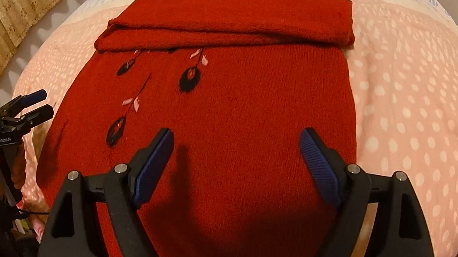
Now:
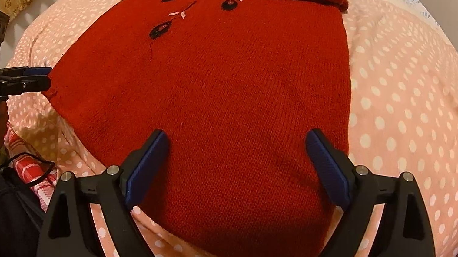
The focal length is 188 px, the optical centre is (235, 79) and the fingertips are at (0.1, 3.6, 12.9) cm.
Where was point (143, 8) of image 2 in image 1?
[100, 87]
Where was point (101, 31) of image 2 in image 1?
[69, 118]
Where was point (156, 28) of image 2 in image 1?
[112, 130]
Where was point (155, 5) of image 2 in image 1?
[110, 83]
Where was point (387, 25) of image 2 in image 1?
[404, 53]
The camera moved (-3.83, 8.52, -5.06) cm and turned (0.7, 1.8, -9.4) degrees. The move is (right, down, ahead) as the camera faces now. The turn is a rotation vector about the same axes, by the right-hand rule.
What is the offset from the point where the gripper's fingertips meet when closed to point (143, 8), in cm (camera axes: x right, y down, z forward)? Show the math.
Match in image 1: (100, 87)
Lens distortion: too large to triangulate
Depth by eye: about 23.1 cm
Right of the camera: about -13.2 cm
Down from the camera: about -10.1 cm
Offset = (right, down, depth) - fingertips = (-13.2, -10.1, 23.1) - (0.1, 3.6, 12.9) = (-13.3, -13.7, 10.2) cm
Between the fingers? no
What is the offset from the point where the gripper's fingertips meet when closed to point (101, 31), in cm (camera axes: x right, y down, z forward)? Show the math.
Match in image 1: (69, 118)
Lens distortion: too large to triangulate
Depth by eye: about 20.4 cm
Right of the camera: about -18.6 cm
Down from the camera: about -6.6 cm
Offset = (right, down, depth) - fingertips = (-18.6, -6.6, 20.4) - (0.1, 3.6, 12.9) = (-18.7, -10.2, 7.5) cm
Between the fingers? no
